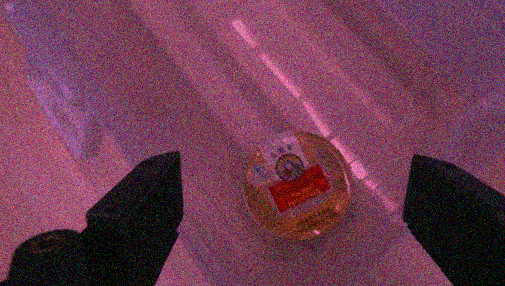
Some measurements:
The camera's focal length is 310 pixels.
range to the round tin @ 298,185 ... 19.7 cm.
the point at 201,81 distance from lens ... 24.7 cm.
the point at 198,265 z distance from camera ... 21.4 cm.
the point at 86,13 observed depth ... 26.5 cm.
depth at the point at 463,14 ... 25.3 cm.
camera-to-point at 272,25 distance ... 25.7 cm.
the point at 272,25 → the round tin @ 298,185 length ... 13.9 cm.
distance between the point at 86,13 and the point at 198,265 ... 22.4 cm.
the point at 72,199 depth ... 22.7 cm.
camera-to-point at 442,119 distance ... 23.3 cm.
